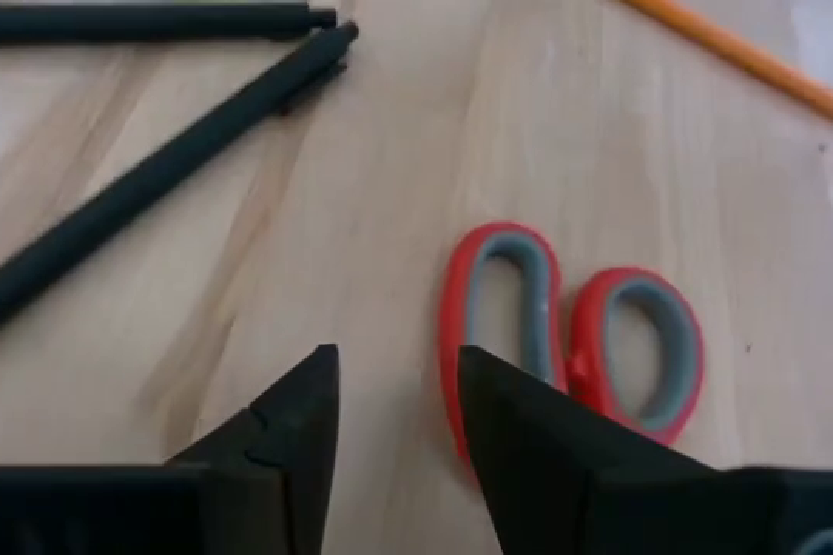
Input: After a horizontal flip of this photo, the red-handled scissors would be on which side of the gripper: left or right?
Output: Left.
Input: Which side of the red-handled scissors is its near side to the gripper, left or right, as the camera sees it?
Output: Left.
